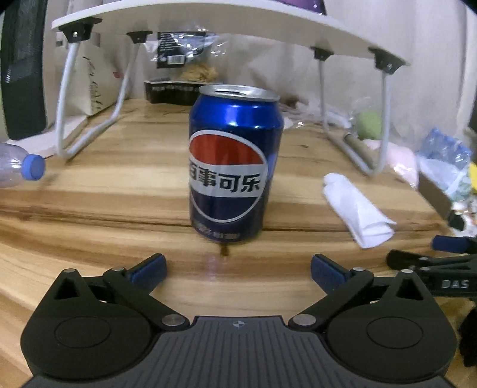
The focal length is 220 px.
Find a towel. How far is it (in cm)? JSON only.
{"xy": [363, 218], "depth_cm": 20.1}
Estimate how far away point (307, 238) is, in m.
0.190
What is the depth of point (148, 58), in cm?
48.0
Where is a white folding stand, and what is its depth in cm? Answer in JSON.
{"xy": [270, 19], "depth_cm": 18.2}
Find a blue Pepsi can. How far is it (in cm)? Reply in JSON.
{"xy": [235, 128], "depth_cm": 12.2}
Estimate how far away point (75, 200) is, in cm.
18.9
